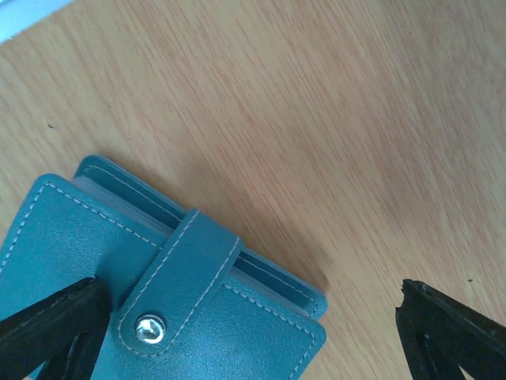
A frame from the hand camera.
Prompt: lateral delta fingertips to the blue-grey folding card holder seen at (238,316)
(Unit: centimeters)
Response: left: 0.5 centimetres

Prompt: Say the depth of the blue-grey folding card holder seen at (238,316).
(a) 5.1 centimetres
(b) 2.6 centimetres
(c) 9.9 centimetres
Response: c

